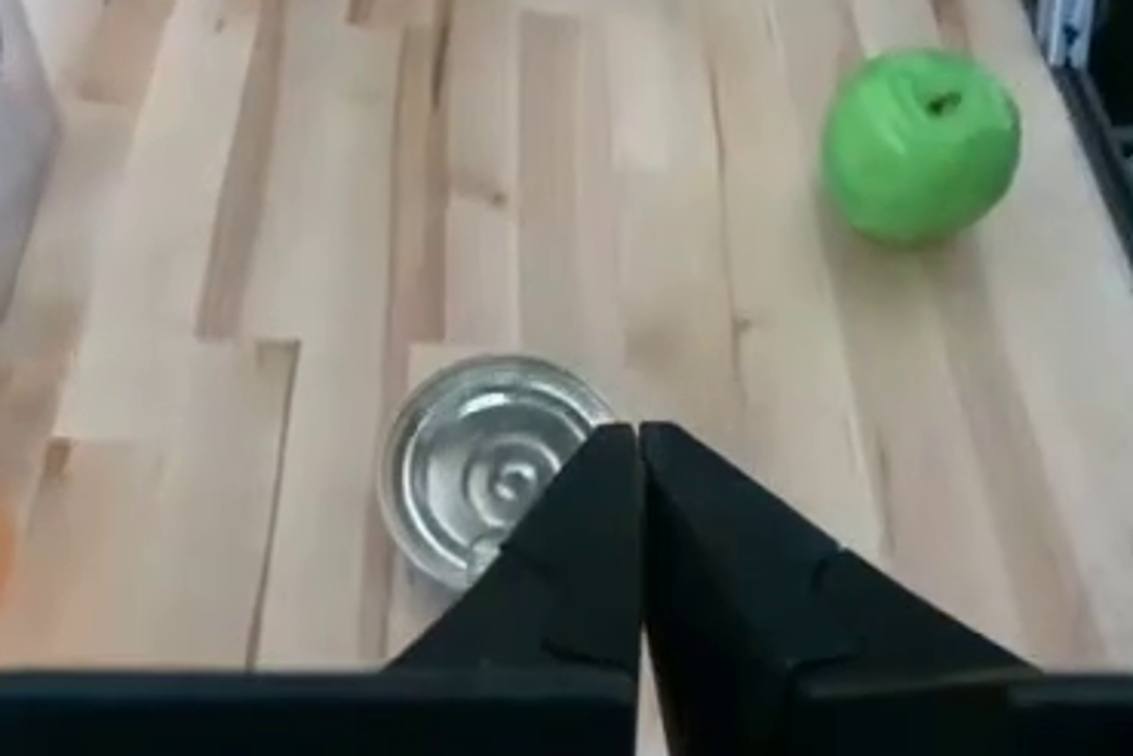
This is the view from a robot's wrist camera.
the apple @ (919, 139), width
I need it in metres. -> Maybe 0.075m.
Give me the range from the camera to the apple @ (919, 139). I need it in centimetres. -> Estimated at 39.2cm.
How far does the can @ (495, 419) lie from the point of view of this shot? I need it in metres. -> Close to 0.377m.
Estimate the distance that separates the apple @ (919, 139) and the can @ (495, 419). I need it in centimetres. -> That's roughly 19.9cm.
